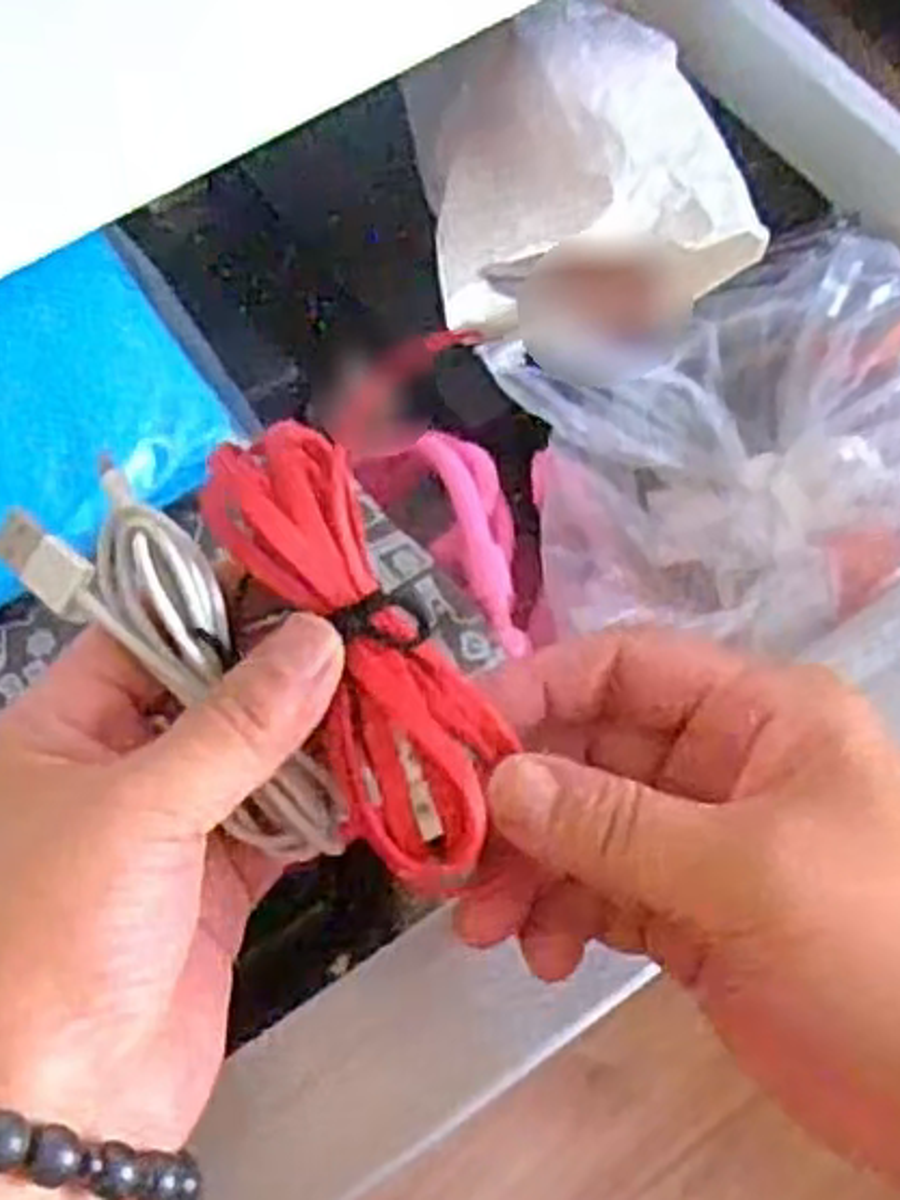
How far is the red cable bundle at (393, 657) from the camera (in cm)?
27.7
